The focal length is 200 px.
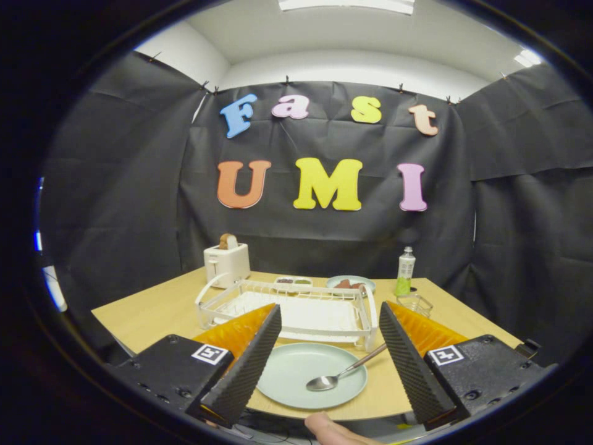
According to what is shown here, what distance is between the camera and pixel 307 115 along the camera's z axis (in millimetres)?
1011

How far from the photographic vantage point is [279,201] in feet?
3.409

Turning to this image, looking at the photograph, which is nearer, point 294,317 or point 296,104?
point 294,317

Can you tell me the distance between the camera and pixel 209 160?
1.035 metres

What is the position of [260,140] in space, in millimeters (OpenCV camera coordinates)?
(-226, -533, 1041)

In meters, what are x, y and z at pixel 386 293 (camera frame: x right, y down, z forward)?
(0.335, 0.315, 0.657)

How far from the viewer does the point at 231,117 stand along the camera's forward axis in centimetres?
103.0

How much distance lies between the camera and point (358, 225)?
3.199 feet

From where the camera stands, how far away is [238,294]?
62.8 centimetres

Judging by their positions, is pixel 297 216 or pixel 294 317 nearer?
pixel 294 317

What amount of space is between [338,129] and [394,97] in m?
0.530

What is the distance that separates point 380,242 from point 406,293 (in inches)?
15.58

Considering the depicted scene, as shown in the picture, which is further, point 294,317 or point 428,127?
point 428,127

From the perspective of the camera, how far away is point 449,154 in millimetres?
869

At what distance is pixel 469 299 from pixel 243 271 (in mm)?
1255

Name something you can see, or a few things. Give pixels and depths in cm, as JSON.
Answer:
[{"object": "plate", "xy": [297, 371], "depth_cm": 26.5}]

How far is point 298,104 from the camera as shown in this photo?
1009mm

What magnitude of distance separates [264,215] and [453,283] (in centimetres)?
117.9
